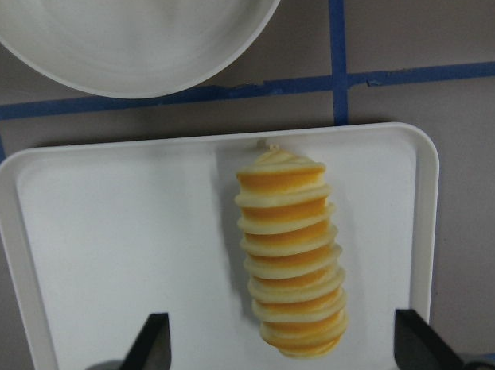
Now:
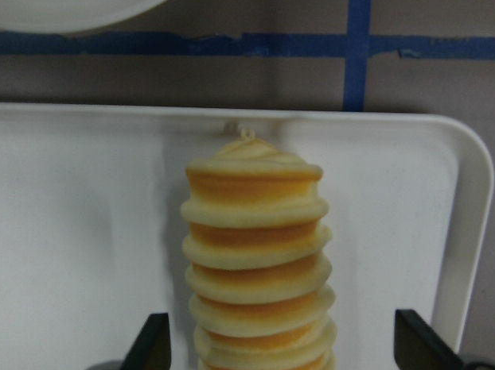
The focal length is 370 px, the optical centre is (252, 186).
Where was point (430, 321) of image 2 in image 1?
[411, 265]
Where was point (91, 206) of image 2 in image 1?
[169, 206]
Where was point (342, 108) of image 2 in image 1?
[334, 123]
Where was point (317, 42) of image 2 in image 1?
[313, 82]
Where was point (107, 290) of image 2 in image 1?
[183, 265]
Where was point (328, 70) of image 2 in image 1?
[322, 99]
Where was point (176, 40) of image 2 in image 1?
[220, 90]
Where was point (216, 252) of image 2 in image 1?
[263, 224]
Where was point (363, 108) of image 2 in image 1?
[347, 122]
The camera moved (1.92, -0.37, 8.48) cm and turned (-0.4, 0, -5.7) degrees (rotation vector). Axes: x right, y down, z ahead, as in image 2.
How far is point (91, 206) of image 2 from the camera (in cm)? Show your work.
In image 1: (169, 206)
Lens distortion: small
Without the rotation = (169, 206) rotated by (0.4, 0, 5.7) degrees = (168, 195)
Disparity in x = 168 - 91 = 77 px
Pixels from centre = 168 - 252 = -84 px
Depth = (focal length × move right - pixels from centre × move ahead) / disparity = (370 × 1.92 - (-84) × 8.48) / 77 = (710.4 - (-712.32)) / 77 = 1422.72 / 77 = 18.5 cm
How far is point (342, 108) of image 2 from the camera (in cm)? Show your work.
In image 1: (334, 123)
Lens distortion: small
Without the rotation = (334, 123) rotated by (0.4, 0, 5.7) degrees = (340, 129)
Disparity in y = 129 - 108 = 21 px
Pixels from centre = 129 - 186 = -57 px
Depth = (focal length × move down - pixels from centre × move ahead) / disparity = (370 × (-0.37) - (-57) × 8.48) / 21 = (-136.9 - (-483.36)) / 21 = 346.46 / 21 = 16.5 cm
